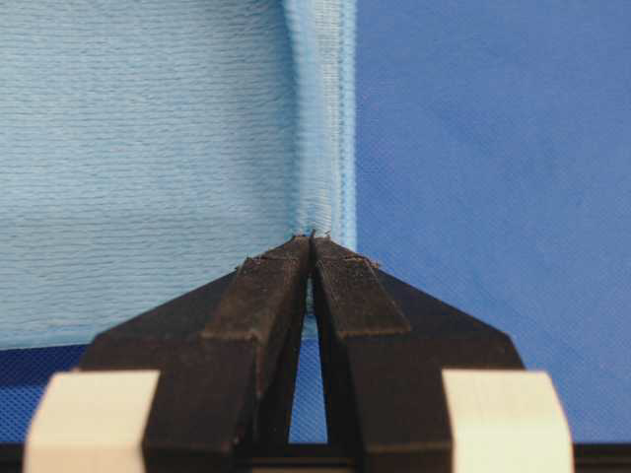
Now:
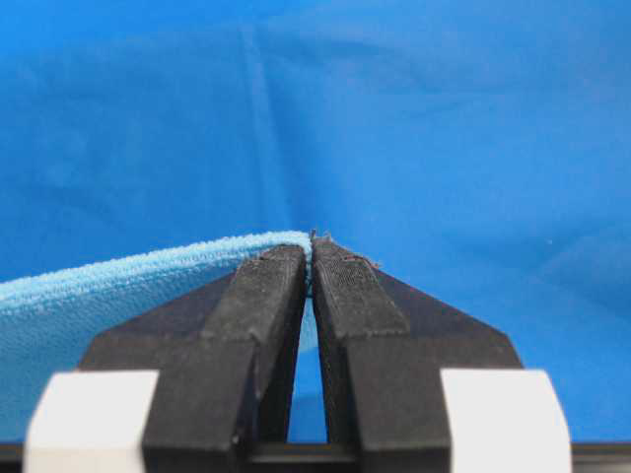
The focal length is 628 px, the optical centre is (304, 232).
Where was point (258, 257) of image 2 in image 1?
moved
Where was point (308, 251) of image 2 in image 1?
moved
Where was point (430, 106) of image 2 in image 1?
out of view
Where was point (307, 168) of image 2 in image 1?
out of view
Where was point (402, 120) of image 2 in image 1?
out of view
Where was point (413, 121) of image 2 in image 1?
out of view
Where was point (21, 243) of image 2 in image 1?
out of view
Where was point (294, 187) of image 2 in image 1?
out of view
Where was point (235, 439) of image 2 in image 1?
on the gripper
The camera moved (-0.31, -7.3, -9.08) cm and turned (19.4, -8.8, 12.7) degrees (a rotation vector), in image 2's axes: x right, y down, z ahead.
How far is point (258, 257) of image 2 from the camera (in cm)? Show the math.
Same point in image 1: it moved, so can't triangulate
Depth ≈ 13.9 cm
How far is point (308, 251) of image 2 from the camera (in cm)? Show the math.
Same point in image 1: it moved, so can't triangulate
Depth ≈ 14.9 cm
